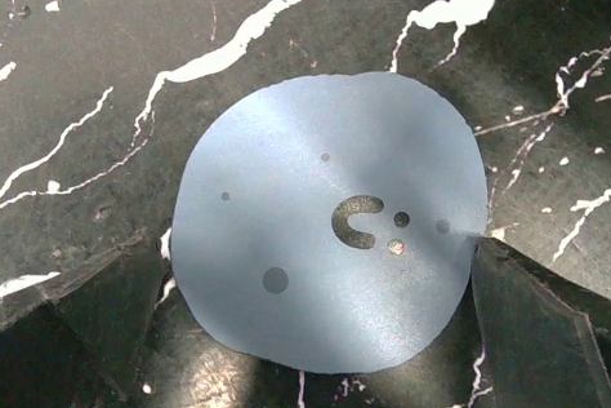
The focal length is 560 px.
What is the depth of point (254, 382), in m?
0.149
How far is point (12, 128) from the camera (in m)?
0.158
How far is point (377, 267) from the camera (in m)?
0.152
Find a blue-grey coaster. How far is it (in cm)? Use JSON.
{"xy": [329, 221], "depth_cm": 15.3}
